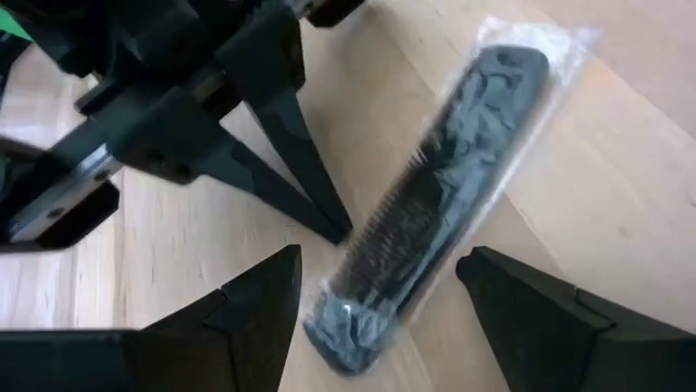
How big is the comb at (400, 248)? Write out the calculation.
Physical span ≈ 12.3 cm
Edges: (327, 361), (531, 48)
Apparent span = √((531 - 327)² + (361 - 48)²) = 374 px
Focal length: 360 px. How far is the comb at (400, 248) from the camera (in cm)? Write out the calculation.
Distance from the camera = focal length × physical span / apparent span = 360 × 12.3 / 374 = 11.8 cm
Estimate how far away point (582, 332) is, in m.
0.061
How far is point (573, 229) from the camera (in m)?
0.094
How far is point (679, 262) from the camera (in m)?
0.082
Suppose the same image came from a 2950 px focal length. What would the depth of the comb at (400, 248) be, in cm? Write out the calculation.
Distance from the camera = focal length × physical span / apparent span = 2950 × 12.3 / 374 = 97.0 cm
